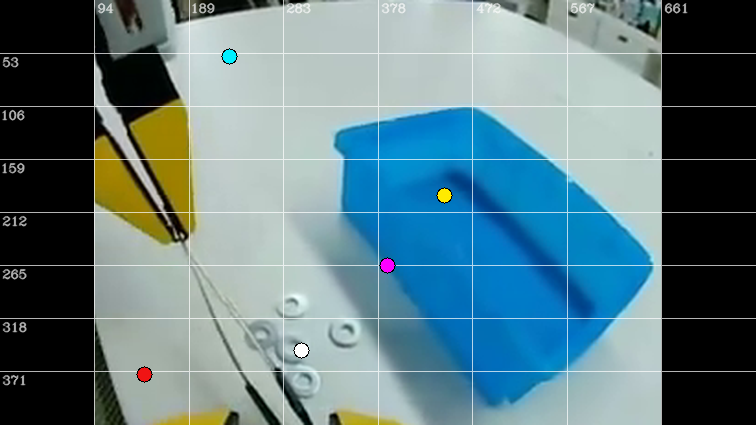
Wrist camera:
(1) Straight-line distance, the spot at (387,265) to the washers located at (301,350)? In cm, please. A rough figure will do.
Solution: About 7 centimetres
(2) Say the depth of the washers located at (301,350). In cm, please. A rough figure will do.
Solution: About 17 centimetres
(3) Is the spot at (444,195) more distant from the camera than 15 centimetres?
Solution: Yep
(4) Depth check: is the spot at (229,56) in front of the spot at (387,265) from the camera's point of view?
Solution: Nope
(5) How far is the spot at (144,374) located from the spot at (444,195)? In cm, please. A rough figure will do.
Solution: About 22 centimetres
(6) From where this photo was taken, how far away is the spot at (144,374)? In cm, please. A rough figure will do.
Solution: About 14 centimetres
